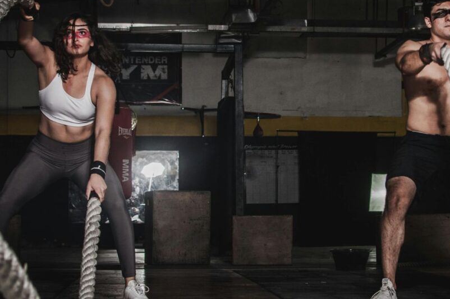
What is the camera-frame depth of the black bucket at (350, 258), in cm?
635.2
